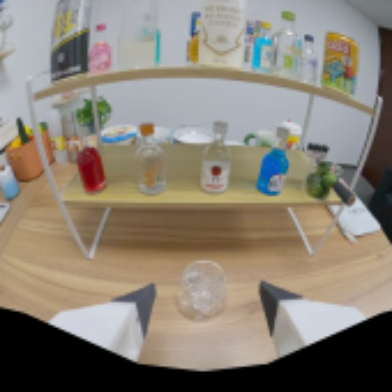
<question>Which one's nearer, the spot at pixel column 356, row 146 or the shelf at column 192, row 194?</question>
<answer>It looks like the shelf at column 192, row 194 is nearer.</answer>
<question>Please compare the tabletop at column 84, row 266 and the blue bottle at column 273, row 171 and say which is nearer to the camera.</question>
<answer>The blue bottle, it seems.</answer>
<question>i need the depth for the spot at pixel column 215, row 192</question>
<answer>28.4 centimeters, roughly.</answer>
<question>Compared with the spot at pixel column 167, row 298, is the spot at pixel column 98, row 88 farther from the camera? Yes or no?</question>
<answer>yes</answer>
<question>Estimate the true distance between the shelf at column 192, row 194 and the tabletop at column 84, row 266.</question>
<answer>Roughly 27.6 centimeters.</answer>
